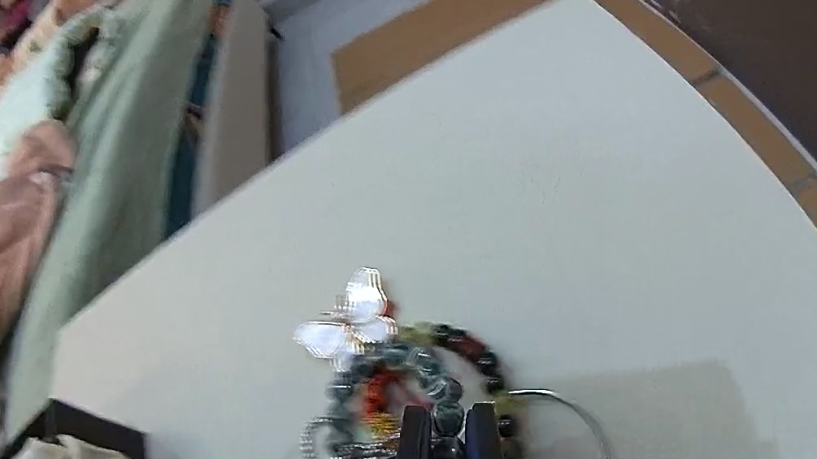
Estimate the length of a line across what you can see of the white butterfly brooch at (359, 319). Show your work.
Real size ~ 3.6 cm
Endpoints: (319, 357), (386, 294)
Size in the image = sqrt((386 - 319)**2 + (357 - 294)**2) = 92 px
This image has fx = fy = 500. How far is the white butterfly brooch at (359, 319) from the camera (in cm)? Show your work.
Distance = focal length * real size / size in the image = 500 * 3.6 / 92 = 19.6 cm
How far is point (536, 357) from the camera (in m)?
0.15
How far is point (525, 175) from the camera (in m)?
0.19
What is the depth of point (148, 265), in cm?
28.6
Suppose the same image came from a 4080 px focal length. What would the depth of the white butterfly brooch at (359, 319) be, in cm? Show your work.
Distance = focal length * real size / size in the image = 4080 * 3.6 / 92 = 159.7 cm
